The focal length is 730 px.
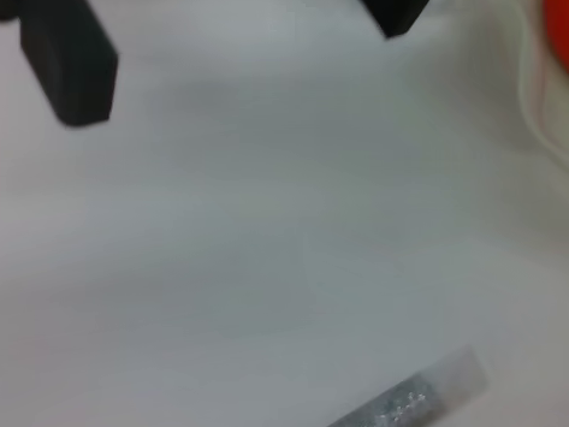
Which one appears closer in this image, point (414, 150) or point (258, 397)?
point (258, 397)

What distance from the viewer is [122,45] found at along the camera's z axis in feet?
0.949

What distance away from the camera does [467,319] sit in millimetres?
240

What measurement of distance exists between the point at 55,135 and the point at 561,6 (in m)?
0.197

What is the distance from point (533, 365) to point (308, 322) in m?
0.074

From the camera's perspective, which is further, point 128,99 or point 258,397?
point 128,99

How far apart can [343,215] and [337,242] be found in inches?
0.43

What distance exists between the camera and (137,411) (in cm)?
21.7

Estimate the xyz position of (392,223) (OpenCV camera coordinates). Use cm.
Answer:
(3.8, 0.3, 25.6)

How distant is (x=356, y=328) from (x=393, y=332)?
1.2 cm

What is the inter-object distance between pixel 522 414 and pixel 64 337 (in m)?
0.143

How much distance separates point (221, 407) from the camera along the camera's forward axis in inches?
8.63

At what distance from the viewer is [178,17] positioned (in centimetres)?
29.9

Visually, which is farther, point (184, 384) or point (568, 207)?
point (568, 207)

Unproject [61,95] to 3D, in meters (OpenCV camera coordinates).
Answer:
(-0.035, -0.019, 0.119)

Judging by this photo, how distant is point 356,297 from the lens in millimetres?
240

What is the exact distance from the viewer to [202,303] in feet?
0.771

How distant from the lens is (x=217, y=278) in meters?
0.240

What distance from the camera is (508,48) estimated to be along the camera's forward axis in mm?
303

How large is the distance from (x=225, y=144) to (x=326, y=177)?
3.9cm

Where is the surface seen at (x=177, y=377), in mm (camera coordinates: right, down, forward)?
(-32, 49, 222)
